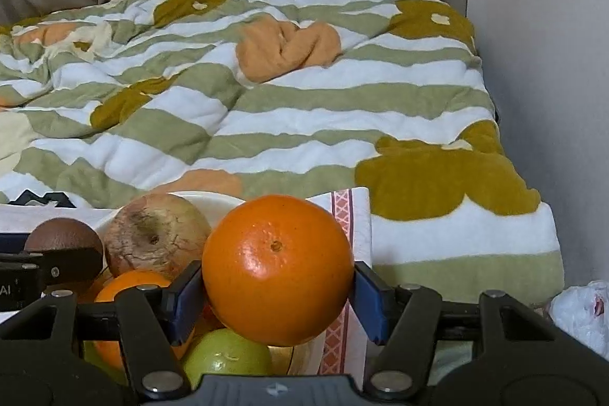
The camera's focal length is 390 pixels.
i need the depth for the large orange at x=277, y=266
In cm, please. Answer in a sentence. From where the picture was taken, the large orange at x=277, y=266 is about 11.3 centimetres away.
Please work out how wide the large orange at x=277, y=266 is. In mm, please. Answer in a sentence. A grasp on the large orange at x=277, y=266 requires a jaw opening of about 49 millimetres.
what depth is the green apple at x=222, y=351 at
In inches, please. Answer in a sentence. Seen from the camera, the green apple at x=222, y=351 lies at a depth of 7.3 inches.
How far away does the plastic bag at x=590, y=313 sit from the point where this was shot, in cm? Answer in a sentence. The distance between the lens and the plastic bag at x=590, y=313 is 41.9 centimetres.
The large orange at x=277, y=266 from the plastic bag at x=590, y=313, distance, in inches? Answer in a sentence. The large orange at x=277, y=266 and the plastic bag at x=590, y=313 sit about 23.4 inches from each other.
